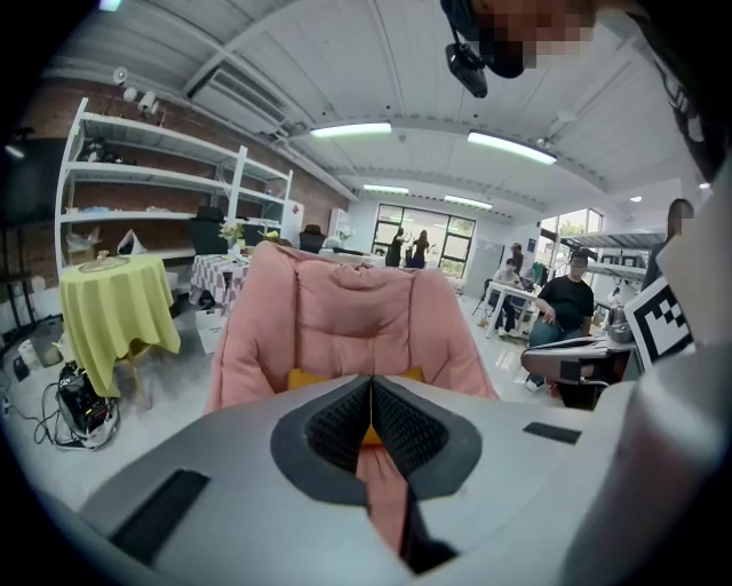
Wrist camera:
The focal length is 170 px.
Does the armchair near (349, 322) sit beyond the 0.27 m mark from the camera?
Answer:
Yes
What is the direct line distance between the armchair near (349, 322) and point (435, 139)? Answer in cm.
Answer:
About 334.3 cm.
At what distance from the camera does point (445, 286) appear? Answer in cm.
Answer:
Maybe 55.7 cm.
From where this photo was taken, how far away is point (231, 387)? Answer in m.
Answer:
Its depth is about 0.233 m.
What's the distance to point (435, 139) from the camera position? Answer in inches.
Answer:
Around 87.2 in.
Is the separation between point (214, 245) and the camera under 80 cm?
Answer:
No
